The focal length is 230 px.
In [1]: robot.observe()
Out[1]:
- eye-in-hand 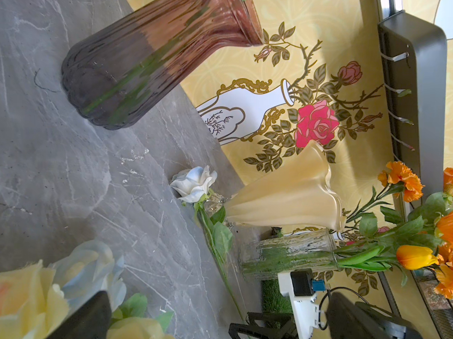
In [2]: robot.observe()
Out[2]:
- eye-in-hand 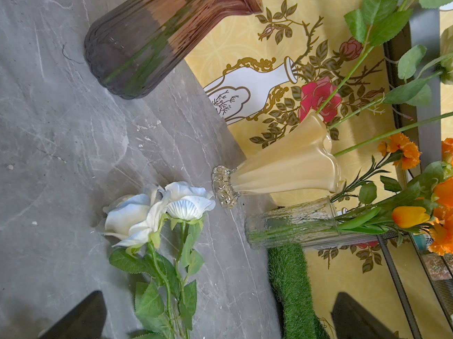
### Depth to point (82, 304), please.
About 0.083 m.

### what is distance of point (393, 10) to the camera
About 0.310 m.

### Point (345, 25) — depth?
About 0.500 m.

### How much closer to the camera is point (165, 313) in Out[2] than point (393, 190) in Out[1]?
0.181 m.

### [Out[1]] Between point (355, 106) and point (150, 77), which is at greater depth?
Point (355, 106).

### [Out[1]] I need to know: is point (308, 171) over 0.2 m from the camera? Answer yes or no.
Yes.

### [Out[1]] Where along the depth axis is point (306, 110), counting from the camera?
About 0.567 m.

